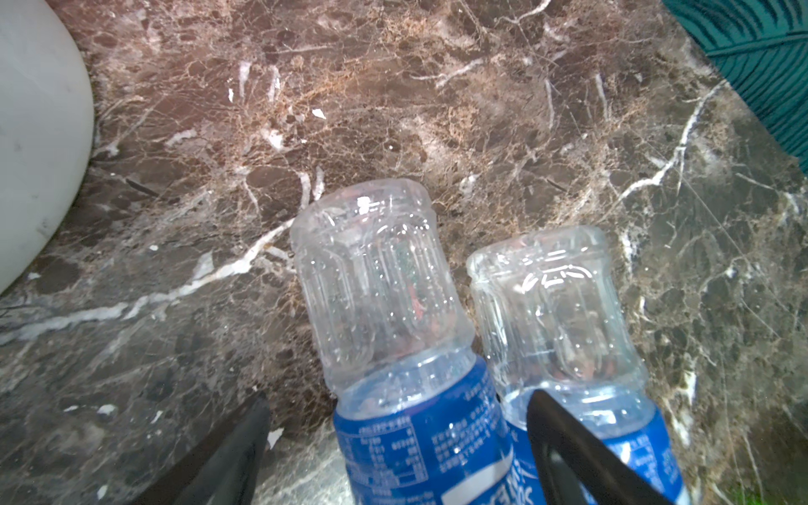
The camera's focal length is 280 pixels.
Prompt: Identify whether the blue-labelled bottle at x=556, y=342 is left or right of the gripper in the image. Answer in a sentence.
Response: Aligning the TCP with the blue-labelled bottle at x=556, y=342 requires a shift to the right.

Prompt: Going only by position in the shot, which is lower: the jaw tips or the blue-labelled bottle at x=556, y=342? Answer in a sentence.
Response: In the shot, the jaw tips appear lower than the blue-labelled bottle at x=556, y=342.

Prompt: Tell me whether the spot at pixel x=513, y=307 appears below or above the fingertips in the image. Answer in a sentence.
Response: In the image, the spot at pixel x=513, y=307 is above the fingertips.

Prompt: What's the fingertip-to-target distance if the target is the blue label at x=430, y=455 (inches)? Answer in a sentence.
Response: From the end effector fingertips to the blue label at x=430, y=455 it is 0.7 inches.

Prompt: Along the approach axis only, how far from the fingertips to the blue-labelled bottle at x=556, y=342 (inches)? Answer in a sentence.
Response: The approach-axis offset between the TCP and the blue-labelled bottle at x=556, y=342 is 0.9 inches.

